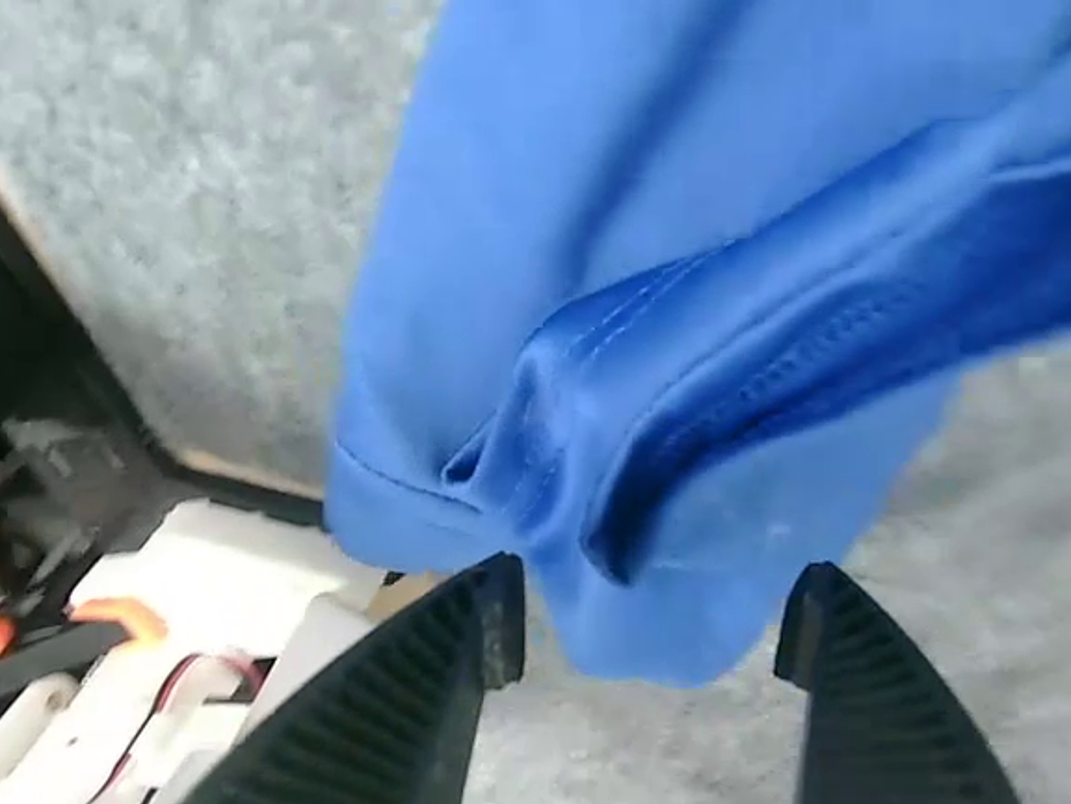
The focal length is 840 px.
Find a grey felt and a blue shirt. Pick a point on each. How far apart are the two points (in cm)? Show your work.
Grey felt: at (190, 153), depth ≈ 16.8 cm
Blue shirt: at (698, 250), depth ≈ 15.7 cm
Difference in the image plane ≈ 10.2 cm
Depth difference = 16.8 - 15.7 = 1.1 cm
Straight-line distance = √(difference in the image plane² + depth difference²) = √(10.2² + 1.1²) = 10.3 cm
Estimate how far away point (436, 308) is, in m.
0.154
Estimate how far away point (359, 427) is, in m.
0.164
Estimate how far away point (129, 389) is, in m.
0.206
